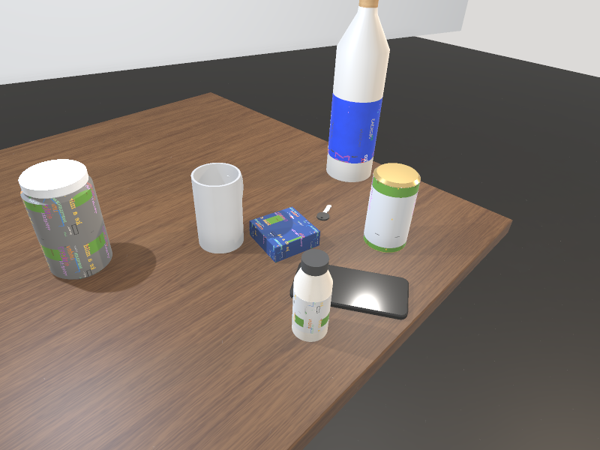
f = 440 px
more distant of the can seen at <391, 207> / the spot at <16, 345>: The can seen at <391, 207>.
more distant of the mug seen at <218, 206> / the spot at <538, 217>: The spot at <538, 217>.
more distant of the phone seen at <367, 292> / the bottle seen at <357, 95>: The bottle.
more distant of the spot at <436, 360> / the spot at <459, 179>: The spot at <459, 179>.
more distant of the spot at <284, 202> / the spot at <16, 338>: The spot at <284, 202>.
